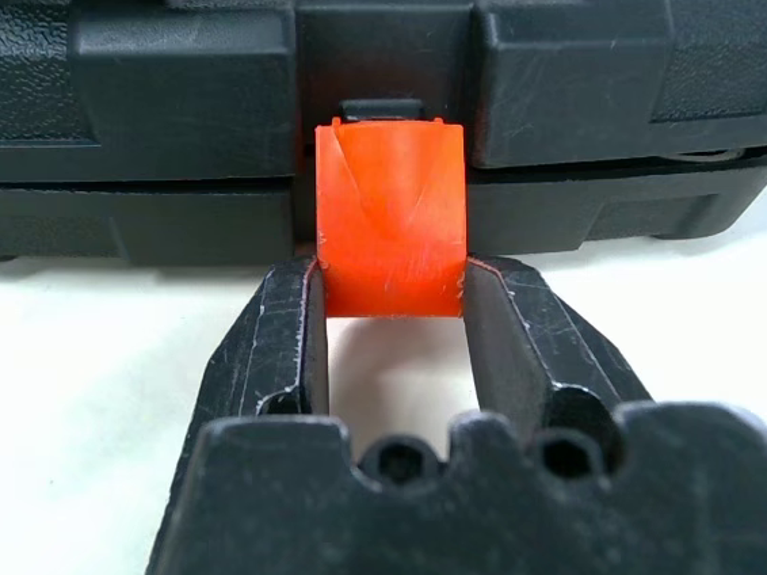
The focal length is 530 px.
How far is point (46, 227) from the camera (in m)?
0.121
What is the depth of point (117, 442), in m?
0.106
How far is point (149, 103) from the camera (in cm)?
9.6
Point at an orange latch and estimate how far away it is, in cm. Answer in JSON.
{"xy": [392, 175], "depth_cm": 9.9}
